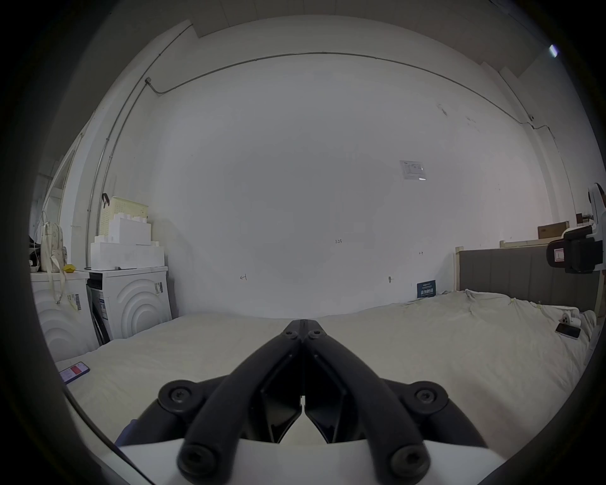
Distance (pixel (215,131), pixel (189,298)) (cm) ... 140.6
pixel (224,373) z distance from camera (cm) ... 44.1
pixel (189,298) range from camera (cm) ... 115.6
